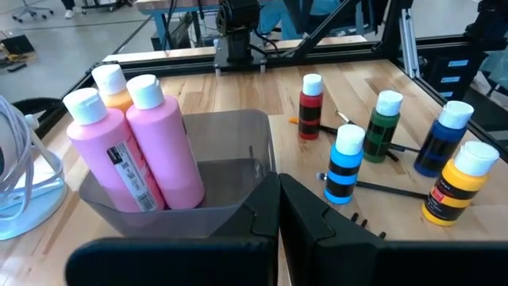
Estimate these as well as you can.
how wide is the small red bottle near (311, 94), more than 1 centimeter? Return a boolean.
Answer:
true
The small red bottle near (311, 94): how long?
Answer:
It measures roughly 10.1 centimeters.
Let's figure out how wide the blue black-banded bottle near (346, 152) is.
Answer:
I'd put it at 3.2 centimeters.
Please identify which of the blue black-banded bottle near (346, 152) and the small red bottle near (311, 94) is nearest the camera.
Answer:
the blue black-banded bottle
